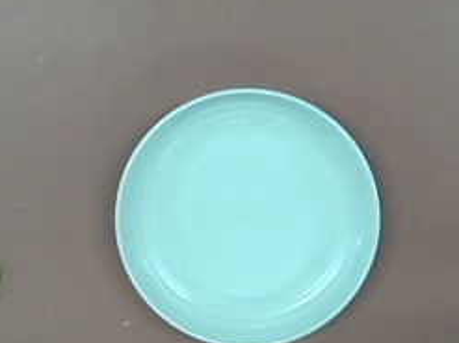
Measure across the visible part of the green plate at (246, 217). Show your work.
Physical span ≈ 20.0 cm
Edges: (116, 218), (381, 218)
Span in the image = 381 − 116 = 265 px
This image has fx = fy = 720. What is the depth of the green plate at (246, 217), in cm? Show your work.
Depth = focal length × physical span ÷ span in the image = 720 × 20.0 ÷ 265 = 54.3 cm
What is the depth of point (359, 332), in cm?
57.8
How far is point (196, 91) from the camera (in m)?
0.545
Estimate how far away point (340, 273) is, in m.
0.558
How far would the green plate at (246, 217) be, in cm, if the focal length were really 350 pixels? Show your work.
Depth = focal length × physical span ÷ span in the image = 350 × 20.0 ÷ 265 = 26.4 cm
